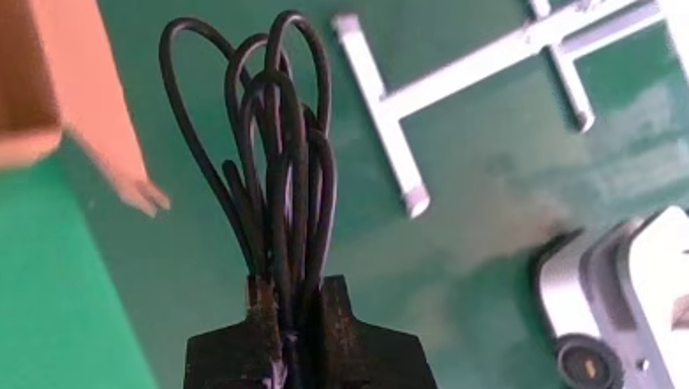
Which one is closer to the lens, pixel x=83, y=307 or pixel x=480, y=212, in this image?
pixel x=83, y=307
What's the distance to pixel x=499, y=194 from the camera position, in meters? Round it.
2.0
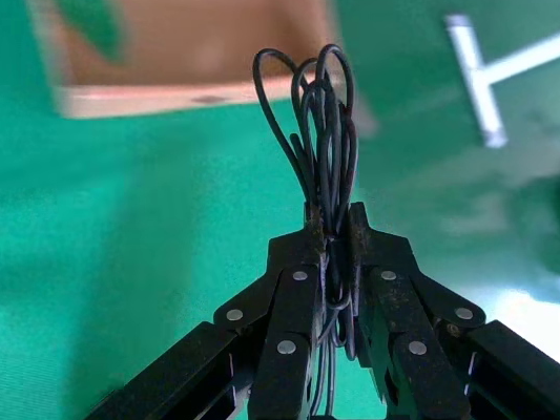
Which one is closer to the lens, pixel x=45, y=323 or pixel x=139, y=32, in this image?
pixel x=45, y=323
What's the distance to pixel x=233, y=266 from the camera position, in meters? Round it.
0.3
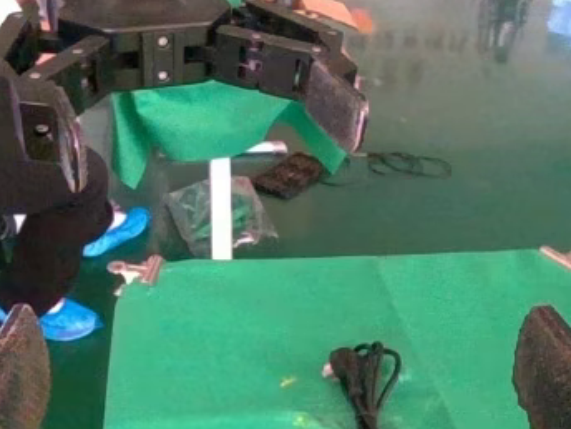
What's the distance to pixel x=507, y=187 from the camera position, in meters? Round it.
2.4
